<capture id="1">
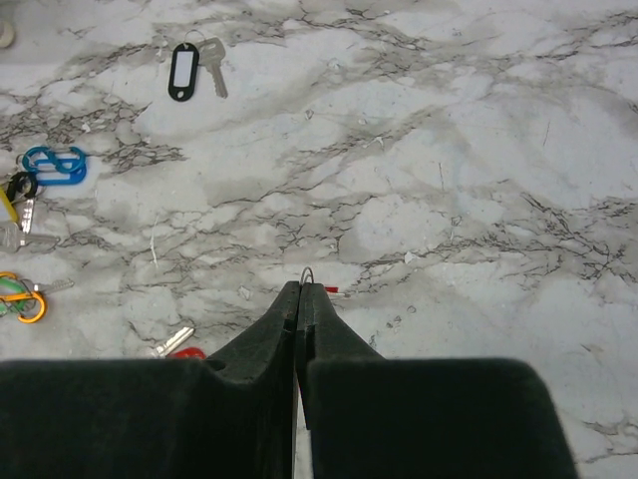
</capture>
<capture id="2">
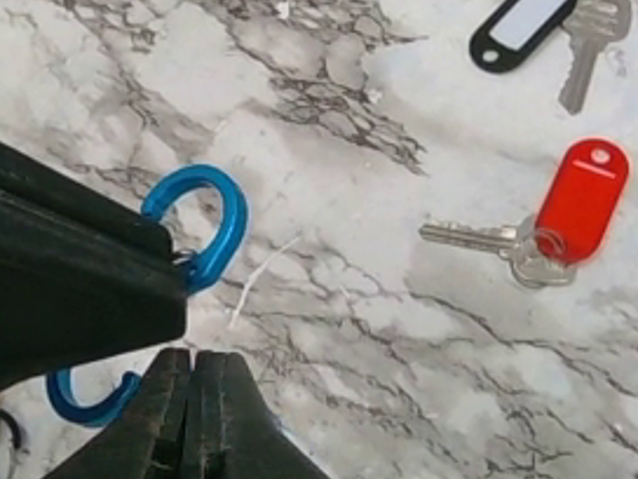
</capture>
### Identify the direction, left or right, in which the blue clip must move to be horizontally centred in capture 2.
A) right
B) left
A)

